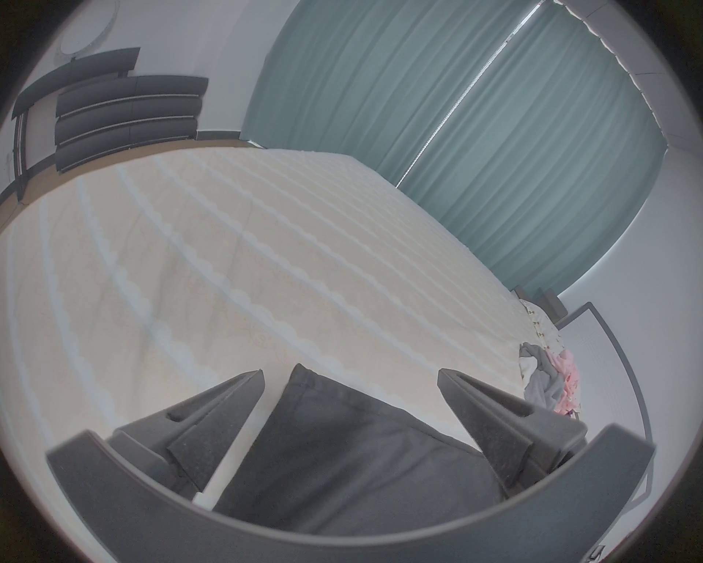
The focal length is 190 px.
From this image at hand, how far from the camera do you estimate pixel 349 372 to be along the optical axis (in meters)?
0.183

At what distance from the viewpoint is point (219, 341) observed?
0.139m

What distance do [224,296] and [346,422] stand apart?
0.163 metres

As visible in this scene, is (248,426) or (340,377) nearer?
(248,426)

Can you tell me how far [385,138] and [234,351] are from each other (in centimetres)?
150.4

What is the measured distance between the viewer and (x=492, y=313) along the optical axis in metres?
0.544

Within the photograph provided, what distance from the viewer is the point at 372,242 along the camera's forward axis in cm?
39.3

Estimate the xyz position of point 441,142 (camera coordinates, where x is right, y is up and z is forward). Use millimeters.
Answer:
(599, 926, 1010)

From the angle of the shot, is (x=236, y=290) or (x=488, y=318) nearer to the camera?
(x=236, y=290)

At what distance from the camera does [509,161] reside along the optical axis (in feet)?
2.934

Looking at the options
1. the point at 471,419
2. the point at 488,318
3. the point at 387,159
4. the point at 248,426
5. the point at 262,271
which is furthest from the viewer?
the point at 387,159

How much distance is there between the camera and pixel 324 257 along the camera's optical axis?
0.282m

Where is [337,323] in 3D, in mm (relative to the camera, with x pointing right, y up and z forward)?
(-16, -48, 216)

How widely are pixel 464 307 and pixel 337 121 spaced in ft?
5.056

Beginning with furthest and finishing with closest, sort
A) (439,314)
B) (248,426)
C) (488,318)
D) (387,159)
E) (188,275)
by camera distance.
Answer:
1. (387,159)
2. (488,318)
3. (439,314)
4. (188,275)
5. (248,426)

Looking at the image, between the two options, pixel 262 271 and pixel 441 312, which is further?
pixel 441 312

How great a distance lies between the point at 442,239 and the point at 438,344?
626mm

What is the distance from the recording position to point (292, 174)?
0.432 metres

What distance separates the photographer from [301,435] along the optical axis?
11.9cm

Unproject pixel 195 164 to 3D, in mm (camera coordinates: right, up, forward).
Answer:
(-300, 226, 267)

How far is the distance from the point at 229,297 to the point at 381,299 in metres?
0.205

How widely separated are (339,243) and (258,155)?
1.199 ft

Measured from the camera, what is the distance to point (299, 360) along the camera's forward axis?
16.6 centimetres
